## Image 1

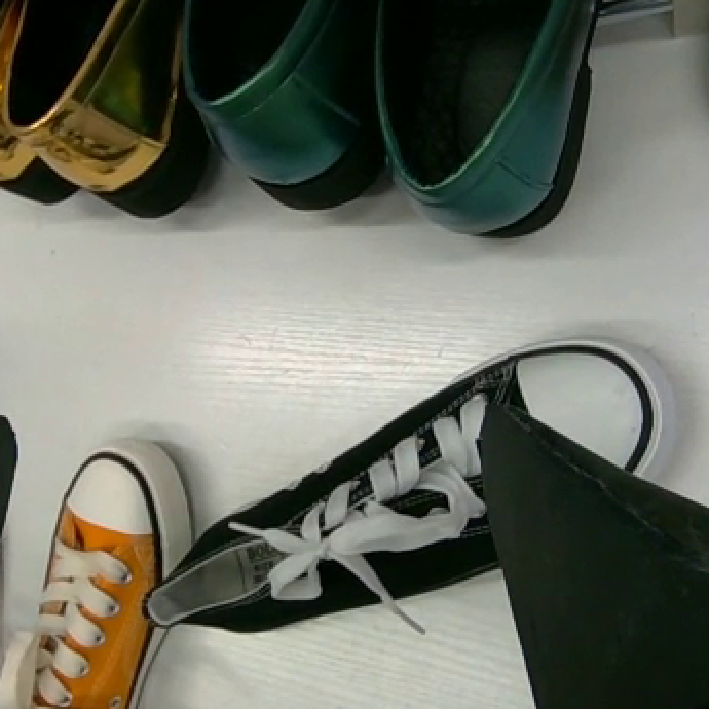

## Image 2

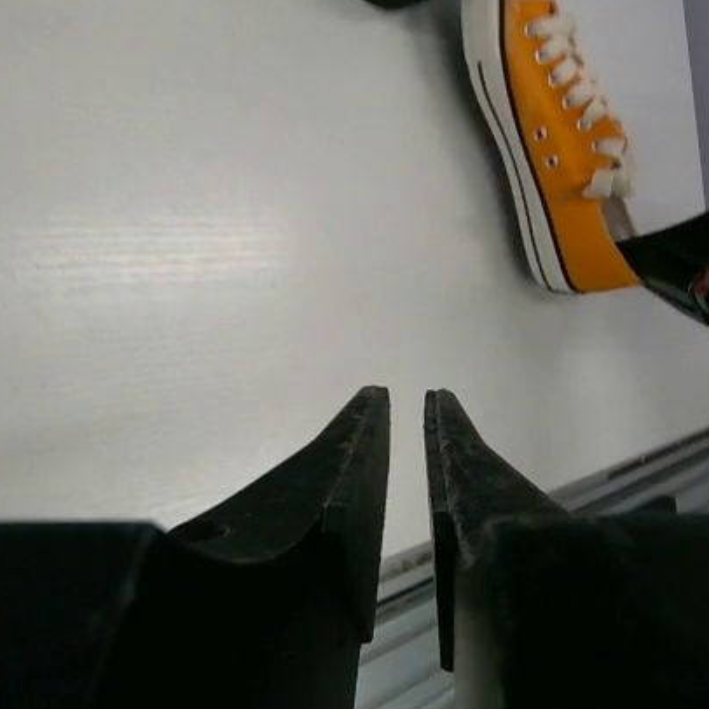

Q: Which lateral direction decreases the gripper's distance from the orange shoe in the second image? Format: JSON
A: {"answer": "right"}
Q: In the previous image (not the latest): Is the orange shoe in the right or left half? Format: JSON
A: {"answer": "left"}
